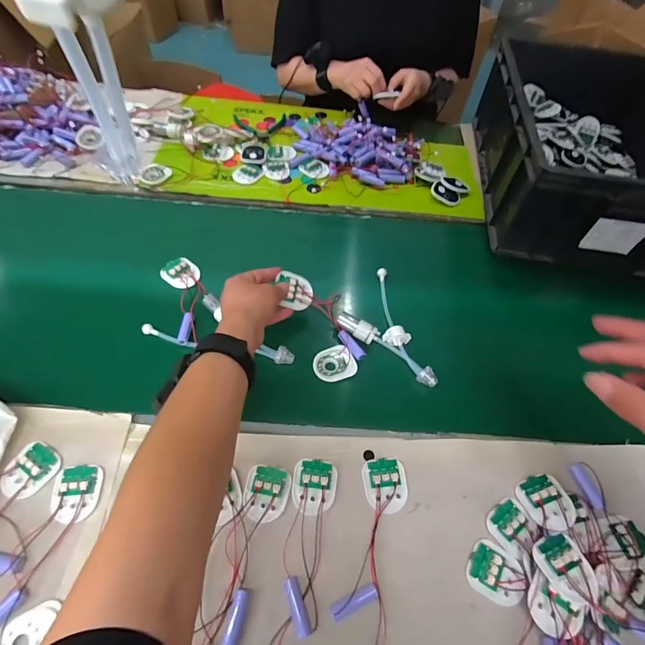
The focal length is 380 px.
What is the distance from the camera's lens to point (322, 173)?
75.3 centimetres

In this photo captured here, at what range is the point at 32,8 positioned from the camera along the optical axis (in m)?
0.106

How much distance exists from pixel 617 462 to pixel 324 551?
0.357 meters

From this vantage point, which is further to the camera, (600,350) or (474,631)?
(474,631)

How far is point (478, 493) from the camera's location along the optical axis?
0.444m

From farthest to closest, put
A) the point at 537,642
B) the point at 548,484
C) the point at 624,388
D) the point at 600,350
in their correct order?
the point at 548,484 → the point at 537,642 → the point at 600,350 → the point at 624,388

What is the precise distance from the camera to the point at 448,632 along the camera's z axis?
0.378m

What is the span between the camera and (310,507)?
0.422 m

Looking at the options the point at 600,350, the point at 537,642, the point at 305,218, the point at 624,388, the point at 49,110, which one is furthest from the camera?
the point at 49,110

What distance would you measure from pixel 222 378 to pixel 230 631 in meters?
0.251

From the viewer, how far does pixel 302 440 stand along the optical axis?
46.3 centimetres

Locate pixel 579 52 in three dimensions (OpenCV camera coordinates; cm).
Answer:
(53.4, -56.2, 79.5)

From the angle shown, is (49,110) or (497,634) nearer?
(497,634)

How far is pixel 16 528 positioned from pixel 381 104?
0.937 m

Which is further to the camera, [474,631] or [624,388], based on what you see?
[474,631]

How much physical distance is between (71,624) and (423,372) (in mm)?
431

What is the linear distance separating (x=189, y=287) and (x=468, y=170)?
621 millimetres

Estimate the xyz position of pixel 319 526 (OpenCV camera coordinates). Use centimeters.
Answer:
(-0.3, 22.2, 41.6)

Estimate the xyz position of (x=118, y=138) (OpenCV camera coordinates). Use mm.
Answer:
(-84, -76, 157)

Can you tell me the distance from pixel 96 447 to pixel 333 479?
279 mm

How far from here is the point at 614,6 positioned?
5.315 feet

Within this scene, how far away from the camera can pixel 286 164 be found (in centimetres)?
76.2

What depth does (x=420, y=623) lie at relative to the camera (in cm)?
38.2
